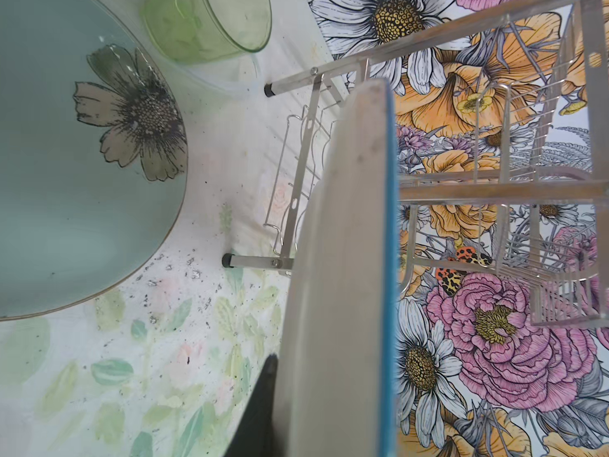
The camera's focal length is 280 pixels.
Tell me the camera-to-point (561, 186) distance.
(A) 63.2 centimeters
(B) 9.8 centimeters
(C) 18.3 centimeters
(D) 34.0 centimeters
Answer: C
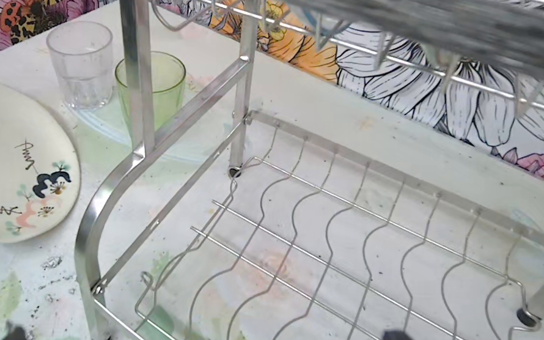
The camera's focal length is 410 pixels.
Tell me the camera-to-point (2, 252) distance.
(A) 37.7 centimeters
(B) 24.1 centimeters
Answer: A
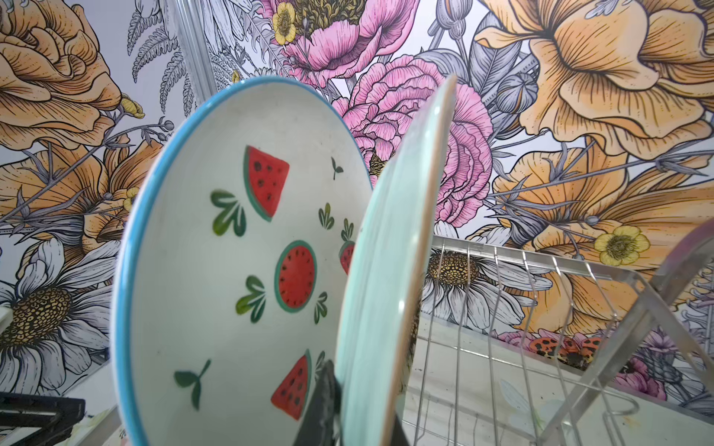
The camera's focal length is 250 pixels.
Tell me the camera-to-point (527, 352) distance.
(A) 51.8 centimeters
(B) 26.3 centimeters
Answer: A
